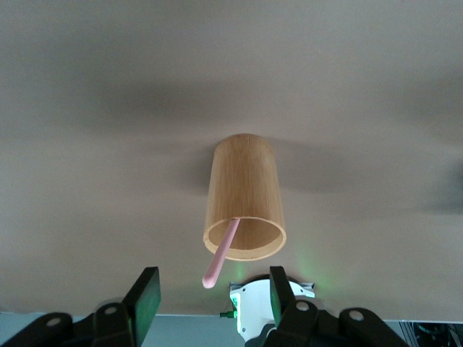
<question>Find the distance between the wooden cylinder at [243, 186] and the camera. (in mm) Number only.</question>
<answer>293</answer>
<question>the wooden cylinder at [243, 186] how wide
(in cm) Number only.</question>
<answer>7.9</answer>
